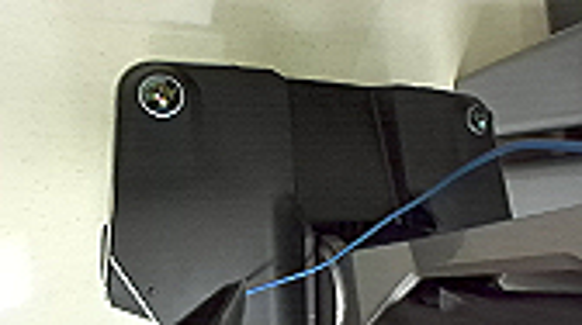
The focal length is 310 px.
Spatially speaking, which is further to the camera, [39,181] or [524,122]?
[524,122]

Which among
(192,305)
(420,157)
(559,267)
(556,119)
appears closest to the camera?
(559,267)

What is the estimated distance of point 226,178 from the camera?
1.328ft

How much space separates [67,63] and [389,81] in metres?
0.767

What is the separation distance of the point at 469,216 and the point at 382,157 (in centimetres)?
17.8

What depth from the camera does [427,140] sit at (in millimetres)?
536

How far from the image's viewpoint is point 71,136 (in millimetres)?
599

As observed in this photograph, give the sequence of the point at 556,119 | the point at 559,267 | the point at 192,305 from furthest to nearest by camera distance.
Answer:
the point at 556,119, the point at 192,305, the point at 559,267

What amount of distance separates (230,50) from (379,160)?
0.433 m

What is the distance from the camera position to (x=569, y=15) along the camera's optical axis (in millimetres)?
1065

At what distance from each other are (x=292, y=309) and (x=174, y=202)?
192 mm

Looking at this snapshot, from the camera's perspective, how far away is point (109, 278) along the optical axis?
0.352m

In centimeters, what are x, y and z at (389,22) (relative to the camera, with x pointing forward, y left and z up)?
(90.7, -28.5, 40.4)

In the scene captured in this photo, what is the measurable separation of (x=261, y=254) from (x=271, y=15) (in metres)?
0.612

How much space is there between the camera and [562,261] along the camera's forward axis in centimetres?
20.2

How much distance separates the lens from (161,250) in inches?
14.50

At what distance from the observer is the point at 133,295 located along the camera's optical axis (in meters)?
0.353

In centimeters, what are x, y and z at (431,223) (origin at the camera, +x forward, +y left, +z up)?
(49.7, -22.2, -9.7)

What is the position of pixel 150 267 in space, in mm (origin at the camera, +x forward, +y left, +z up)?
(361, 161, -122)

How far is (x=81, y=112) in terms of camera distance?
61.0cm

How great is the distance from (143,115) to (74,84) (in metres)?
0.344

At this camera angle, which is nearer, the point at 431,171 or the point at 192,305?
the point at 192,305

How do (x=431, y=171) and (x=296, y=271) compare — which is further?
(x=431, y=171)
